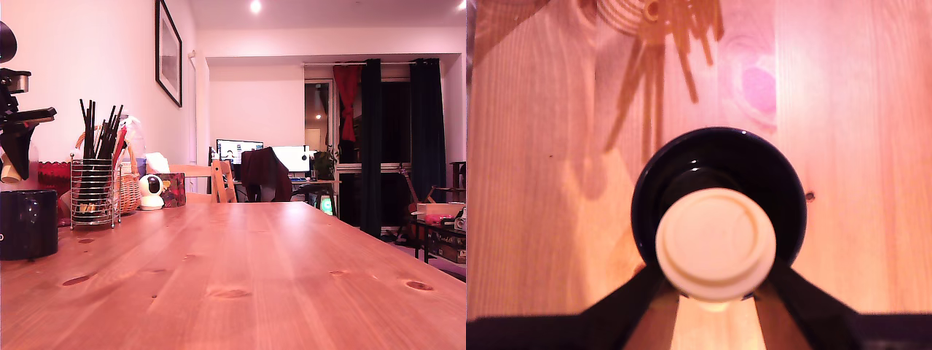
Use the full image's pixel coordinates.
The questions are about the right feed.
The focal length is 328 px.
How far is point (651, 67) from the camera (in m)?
0.26
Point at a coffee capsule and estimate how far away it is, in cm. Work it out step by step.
Position in the image: (716, 243)
Opposite edges: (655, 245), (775, 245)
Span in the image = 775 - 655 = 120 px
Actual span: about 3.5 cm
Distance = focal length * actual span / span in the image = 328 * 3.5 / 120 = 9.6 cm
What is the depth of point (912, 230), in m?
0.26
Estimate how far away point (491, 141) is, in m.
0.24
